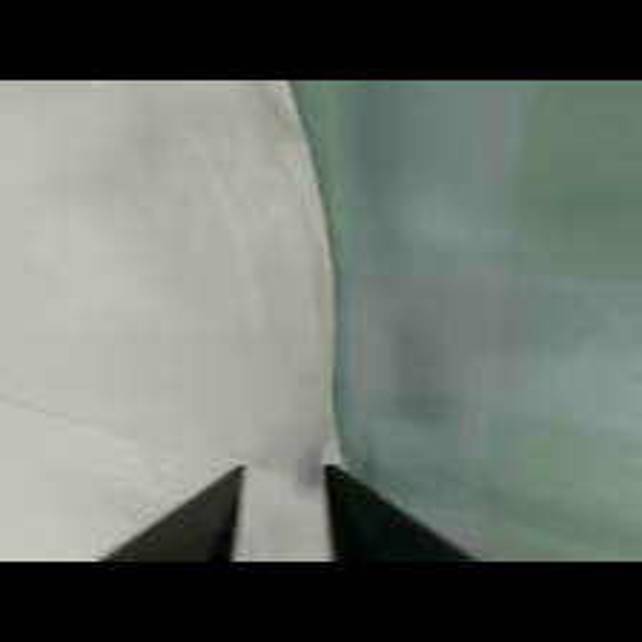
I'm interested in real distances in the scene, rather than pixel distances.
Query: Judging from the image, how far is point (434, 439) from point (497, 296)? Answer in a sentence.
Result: The direct distance between point (434, 439) and point (497, 296) works out to 5.6 cm.
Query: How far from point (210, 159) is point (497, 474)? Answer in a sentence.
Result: Point (497, 474) and point (210, 159) are 12.4 cm apart.
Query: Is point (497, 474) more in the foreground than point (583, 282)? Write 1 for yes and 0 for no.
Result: 0
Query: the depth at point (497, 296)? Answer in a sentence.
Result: The depth of point (497, 296) is 16.1 cm.
